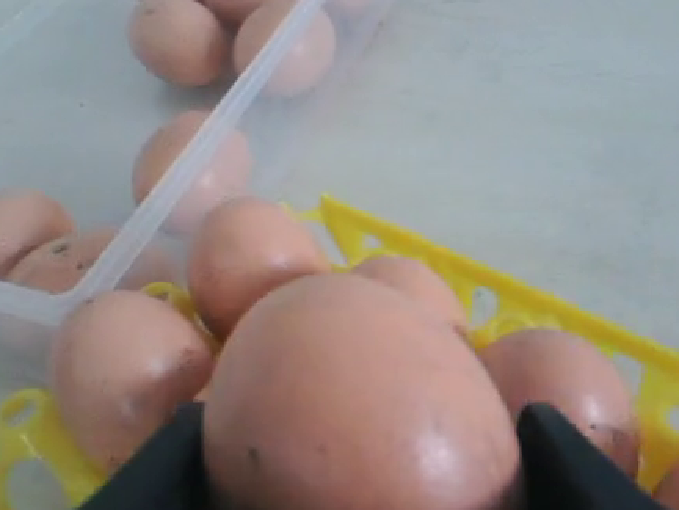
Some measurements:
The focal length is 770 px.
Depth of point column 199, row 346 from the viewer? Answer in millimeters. 200 mm
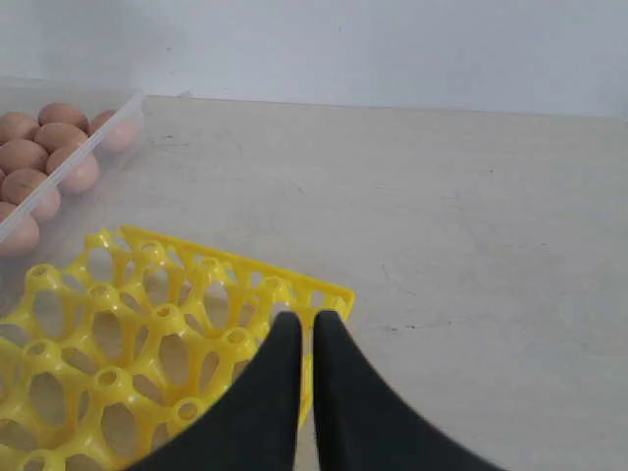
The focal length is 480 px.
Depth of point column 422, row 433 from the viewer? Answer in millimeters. 69 mm
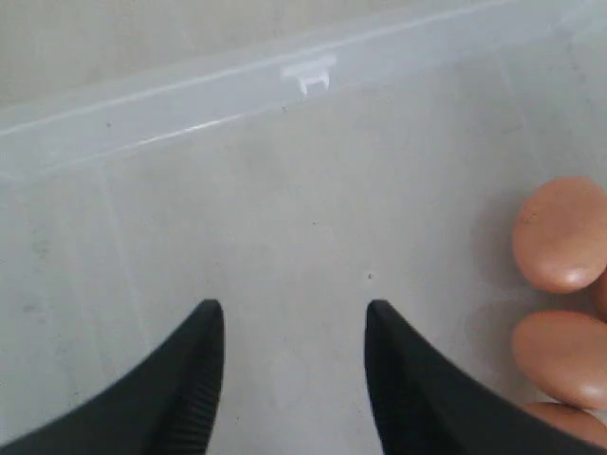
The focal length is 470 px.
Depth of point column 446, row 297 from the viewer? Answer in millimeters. 246 mm
